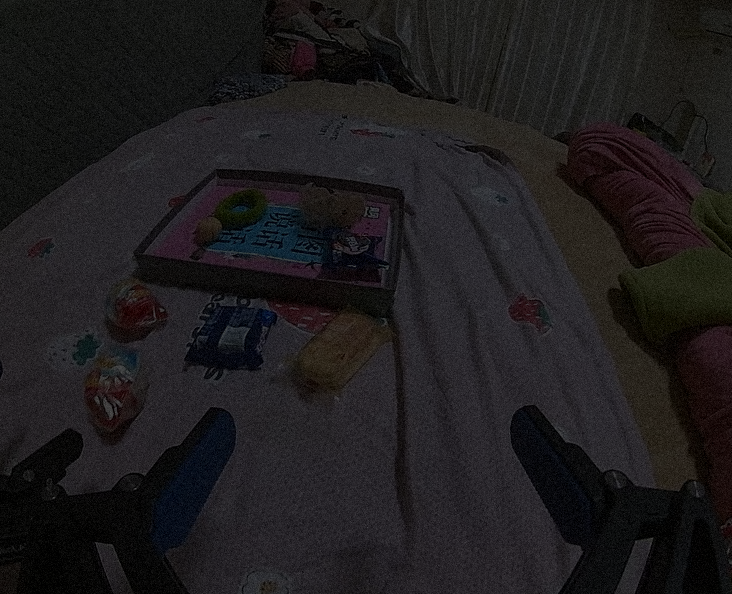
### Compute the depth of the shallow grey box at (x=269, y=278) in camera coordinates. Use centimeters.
32.0

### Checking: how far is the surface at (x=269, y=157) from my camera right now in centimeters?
55.7

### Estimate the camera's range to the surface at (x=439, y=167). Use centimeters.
62.5

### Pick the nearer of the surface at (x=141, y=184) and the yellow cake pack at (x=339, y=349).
yellow cake pack at (x=339, y=349)

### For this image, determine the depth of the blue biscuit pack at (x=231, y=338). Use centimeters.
25.3

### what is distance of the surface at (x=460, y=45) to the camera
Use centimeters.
190.0

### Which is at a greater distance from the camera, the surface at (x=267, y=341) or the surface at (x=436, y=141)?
surface at (x=436, y=141)

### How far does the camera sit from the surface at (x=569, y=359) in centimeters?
30.4

